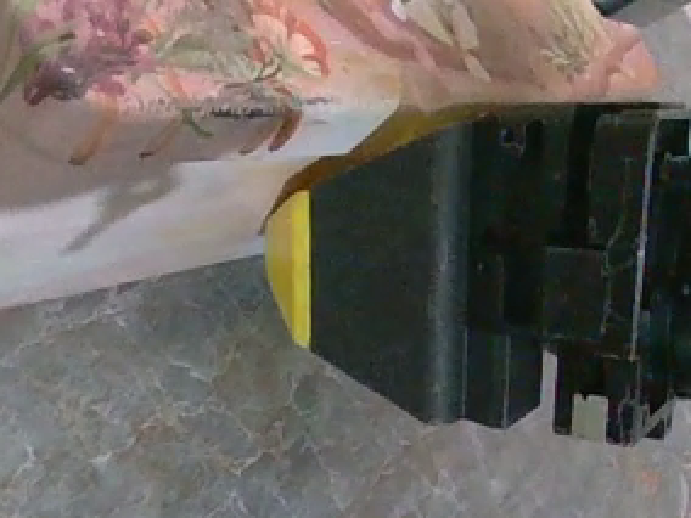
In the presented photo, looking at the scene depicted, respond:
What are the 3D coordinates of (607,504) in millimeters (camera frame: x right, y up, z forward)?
(98, -93, 359)

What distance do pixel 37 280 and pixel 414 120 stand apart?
0.279ft

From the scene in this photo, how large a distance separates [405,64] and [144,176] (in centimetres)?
6.7

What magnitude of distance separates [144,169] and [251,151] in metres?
0.02

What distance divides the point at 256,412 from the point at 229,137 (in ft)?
0.35

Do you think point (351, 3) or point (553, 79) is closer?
point (351, 3)

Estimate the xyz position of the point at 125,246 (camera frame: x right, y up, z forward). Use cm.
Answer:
(-4.7, 0.2, 20.3)

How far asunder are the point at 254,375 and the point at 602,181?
0.12 m

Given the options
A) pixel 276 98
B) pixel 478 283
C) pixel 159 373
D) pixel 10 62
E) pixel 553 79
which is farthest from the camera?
pixel 553 79

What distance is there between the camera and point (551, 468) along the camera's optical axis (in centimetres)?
34.2

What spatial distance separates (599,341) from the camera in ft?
0.56

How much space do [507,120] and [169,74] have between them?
6.6 centimetres

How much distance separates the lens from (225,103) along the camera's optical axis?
158 millimetres

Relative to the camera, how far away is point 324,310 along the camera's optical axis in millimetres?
209

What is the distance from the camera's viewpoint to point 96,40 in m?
0.14

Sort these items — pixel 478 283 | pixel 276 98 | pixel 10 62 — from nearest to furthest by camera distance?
pixel 10 62 → pixel 276 98 → pixel 478 283

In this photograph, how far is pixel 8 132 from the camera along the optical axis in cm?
14.5

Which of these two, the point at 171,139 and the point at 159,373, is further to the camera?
the point at 159,373

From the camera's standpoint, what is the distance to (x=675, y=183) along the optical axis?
0.18m

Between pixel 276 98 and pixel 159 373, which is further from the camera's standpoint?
pixel 159 373

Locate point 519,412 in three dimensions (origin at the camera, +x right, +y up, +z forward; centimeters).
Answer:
(3.6, -3.2, 19.7)

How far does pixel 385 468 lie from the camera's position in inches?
10.97

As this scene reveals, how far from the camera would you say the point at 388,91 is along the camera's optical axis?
0.20m
